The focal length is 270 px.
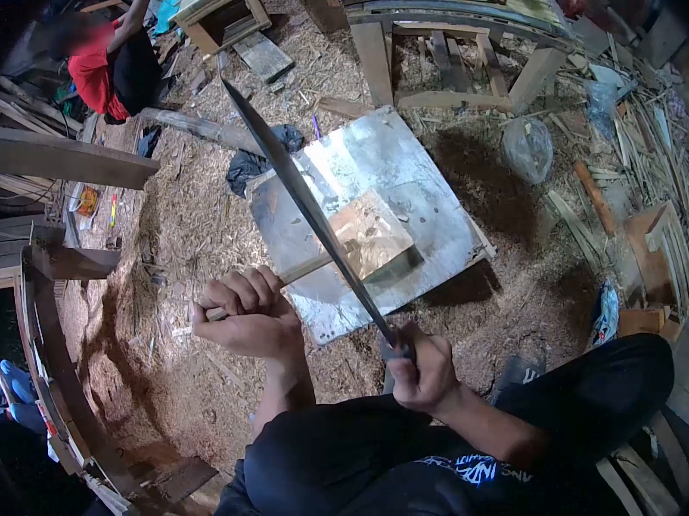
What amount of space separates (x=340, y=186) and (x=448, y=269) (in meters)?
0.217

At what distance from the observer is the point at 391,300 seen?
39.9 centimetres

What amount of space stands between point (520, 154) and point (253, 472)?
699 millimetres

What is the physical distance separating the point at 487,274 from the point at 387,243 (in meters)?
0.316

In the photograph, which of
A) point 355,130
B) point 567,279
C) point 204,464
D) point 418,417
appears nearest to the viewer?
point 418,417

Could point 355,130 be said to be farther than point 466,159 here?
No

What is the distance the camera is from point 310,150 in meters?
0.436

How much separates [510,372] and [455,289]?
0.857 feet

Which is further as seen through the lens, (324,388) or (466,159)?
(324,388)

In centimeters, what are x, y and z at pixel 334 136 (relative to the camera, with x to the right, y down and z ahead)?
(-1.8, -21.3, 43.1)

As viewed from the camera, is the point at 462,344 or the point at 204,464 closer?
the point at 462,344

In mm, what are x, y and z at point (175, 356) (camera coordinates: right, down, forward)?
(-629, 353, 779)

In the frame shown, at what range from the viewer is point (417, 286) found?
0.395 meters

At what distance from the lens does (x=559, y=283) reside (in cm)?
47.9

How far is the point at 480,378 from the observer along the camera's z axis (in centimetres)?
49.8

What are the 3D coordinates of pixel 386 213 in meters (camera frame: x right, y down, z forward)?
(0.059, -0.064, 0.371)

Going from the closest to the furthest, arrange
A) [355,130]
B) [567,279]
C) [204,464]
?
[355,130]
[567,279]
[204,464]

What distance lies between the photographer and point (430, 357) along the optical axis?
0.234m

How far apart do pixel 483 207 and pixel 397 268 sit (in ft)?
0.978

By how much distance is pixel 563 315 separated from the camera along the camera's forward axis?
46.5 cm

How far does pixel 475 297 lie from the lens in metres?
0.539

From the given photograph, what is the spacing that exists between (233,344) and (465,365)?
0.518 m

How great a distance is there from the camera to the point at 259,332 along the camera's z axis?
0.224m
